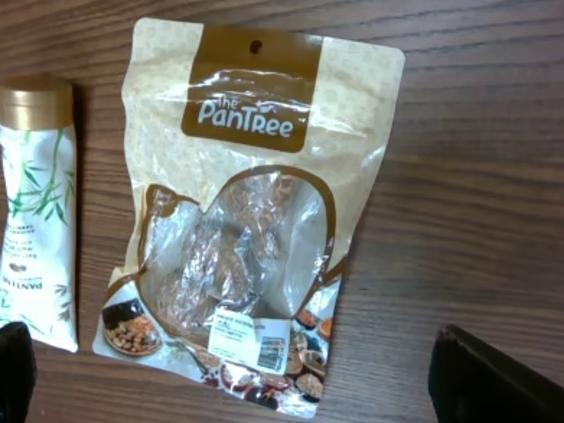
<question>How much distance separates the camera from the small white label at pixel 248,341?</question>
<answer>28.5 centimetres</answer>
<question>Compute the distance from the fingertips to the brown PanTree pouch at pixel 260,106.</question>
<answer>18.2 centimetres</answer>
<question>Is the small white label at pixel 248,341 rightward of where the gripper currently is?</question>
<answer>Yes</answer>
<question>How far does the gold cap sit from the gripper fingertips?</question>
<answer>24.7 centimetres</answer>
